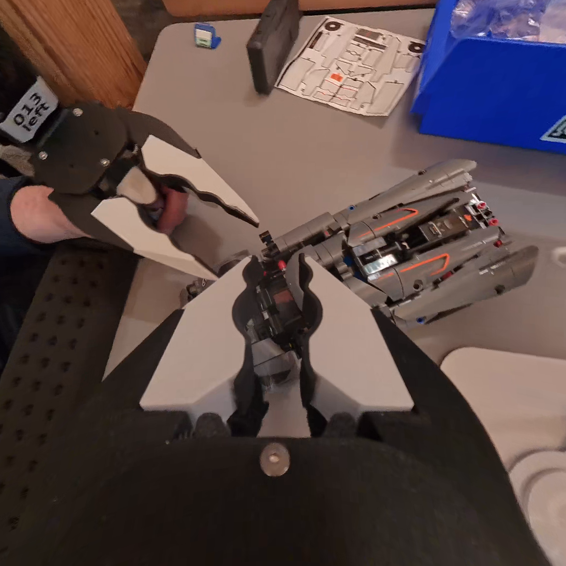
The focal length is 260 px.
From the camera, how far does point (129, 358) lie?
0.240 feet

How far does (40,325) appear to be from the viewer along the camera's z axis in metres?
0.262

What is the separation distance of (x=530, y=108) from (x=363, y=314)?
0.305 meters

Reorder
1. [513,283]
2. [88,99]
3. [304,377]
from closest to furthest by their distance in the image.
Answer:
[304,377]
[513,283]
[88,99]

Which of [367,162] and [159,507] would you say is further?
[367,162]

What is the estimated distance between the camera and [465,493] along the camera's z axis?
0.049m

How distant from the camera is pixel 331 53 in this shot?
354mm

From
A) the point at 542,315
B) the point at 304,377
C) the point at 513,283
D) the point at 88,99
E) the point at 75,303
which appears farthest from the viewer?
the point at 88,99

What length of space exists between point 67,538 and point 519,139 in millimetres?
416

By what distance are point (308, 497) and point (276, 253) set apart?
0.640 ft

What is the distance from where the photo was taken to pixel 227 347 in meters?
0.078

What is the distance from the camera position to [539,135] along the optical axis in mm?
267

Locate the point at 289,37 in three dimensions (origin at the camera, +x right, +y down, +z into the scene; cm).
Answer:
(0.8, -33.4, 34.9)

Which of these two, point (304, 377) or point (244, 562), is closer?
point (244, 562)

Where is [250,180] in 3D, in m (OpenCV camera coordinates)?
(-0.040, -0.125, 0.312)

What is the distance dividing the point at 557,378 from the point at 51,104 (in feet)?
1.444

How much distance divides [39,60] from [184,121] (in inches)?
11.31

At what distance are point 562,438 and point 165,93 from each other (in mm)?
583

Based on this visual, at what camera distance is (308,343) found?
0.264ft

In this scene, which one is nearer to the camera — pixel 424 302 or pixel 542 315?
pixel 424 302

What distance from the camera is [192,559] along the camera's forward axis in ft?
0.125

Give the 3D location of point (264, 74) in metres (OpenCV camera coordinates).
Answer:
(-0.024, -0.260, 0.318)

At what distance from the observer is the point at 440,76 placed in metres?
0.237
